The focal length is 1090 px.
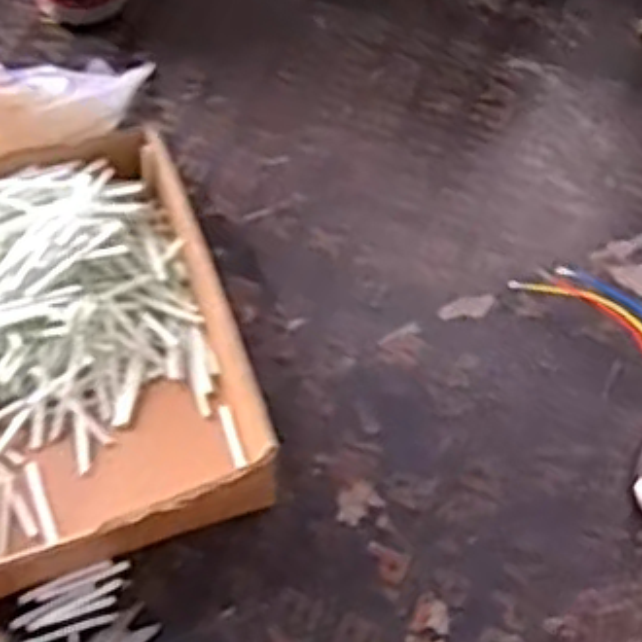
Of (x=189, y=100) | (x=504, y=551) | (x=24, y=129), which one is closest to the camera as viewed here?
(x=504, y=551)

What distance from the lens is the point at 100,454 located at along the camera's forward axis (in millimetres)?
822

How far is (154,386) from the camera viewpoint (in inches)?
33.37

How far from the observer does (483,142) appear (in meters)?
0.986

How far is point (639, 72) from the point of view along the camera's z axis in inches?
41.68

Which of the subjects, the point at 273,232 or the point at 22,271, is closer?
the point at 22,271

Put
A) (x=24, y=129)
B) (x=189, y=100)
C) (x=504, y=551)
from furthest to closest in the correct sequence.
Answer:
(x=189, y=100)
(x=24, y=129)
(x=504, y=551)

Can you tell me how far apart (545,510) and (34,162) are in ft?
1.576

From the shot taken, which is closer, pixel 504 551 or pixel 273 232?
pixel 504 551

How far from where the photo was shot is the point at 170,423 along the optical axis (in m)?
0.837

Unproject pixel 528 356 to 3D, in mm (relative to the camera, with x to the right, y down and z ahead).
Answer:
(166, 29, 885)

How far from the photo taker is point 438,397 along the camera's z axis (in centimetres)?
86.0

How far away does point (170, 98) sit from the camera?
3.284ft

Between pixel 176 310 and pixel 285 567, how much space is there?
0.720ft

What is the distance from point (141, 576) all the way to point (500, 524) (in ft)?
0.865

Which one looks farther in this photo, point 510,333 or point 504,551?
point 510,333

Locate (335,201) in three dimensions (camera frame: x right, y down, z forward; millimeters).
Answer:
(13, -105, 955)

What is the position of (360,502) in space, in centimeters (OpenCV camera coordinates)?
(2.9, 13.5, 81.5)

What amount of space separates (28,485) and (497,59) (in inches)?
22.87

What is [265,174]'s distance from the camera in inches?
37.87

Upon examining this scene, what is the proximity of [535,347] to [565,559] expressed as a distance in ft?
0.578

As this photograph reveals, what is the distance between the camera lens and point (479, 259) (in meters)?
0.930

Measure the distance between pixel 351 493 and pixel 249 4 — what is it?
511 mm
